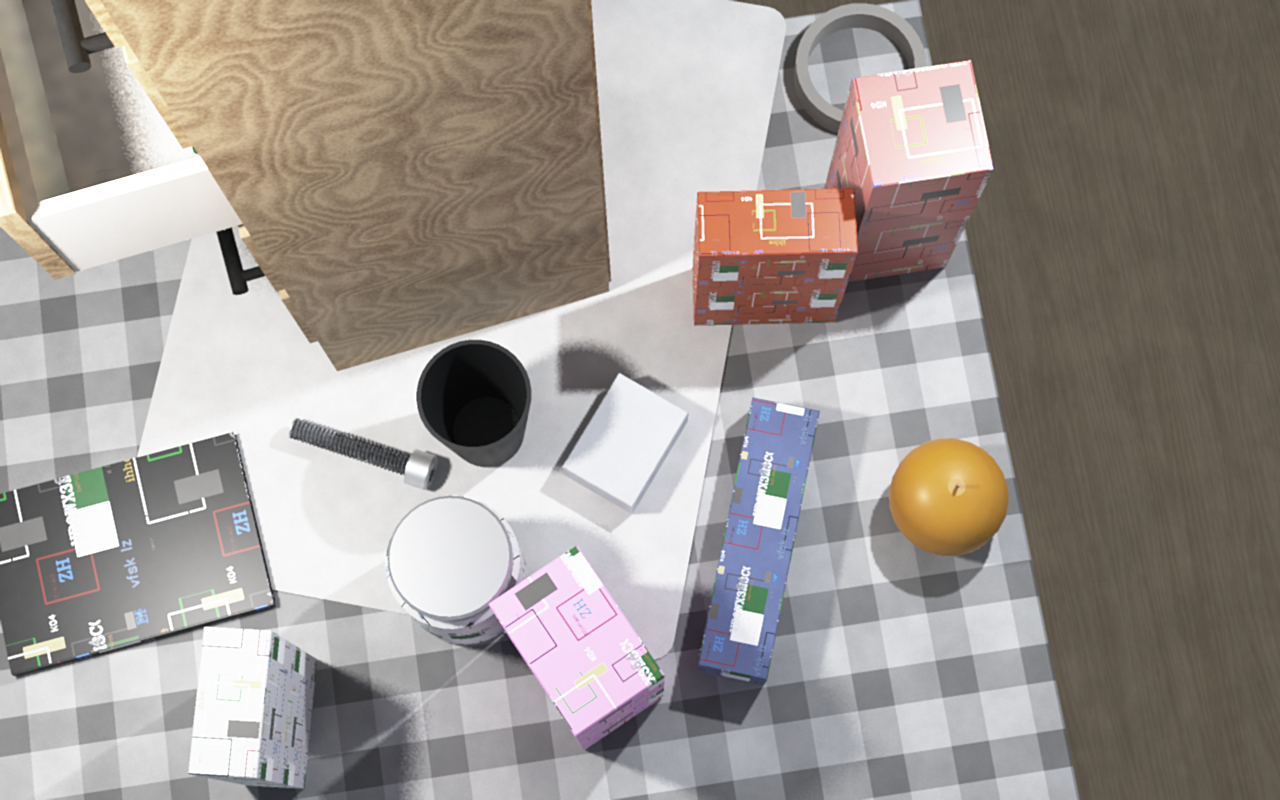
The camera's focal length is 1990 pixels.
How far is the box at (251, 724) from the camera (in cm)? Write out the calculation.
Actual size: about 8.9 cm
Opposite edges: (246, 784), (261, 630)
Apparent size = sqrt((261 - 246)^2 + (784 - 630)^2) = 155 px
Distance from the camera = focal length * actual size / apparent size = 1990 * 8.9 / 155 = 114.3 cm
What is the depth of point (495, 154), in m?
1.083
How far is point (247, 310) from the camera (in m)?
1.400
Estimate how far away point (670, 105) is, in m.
1.433
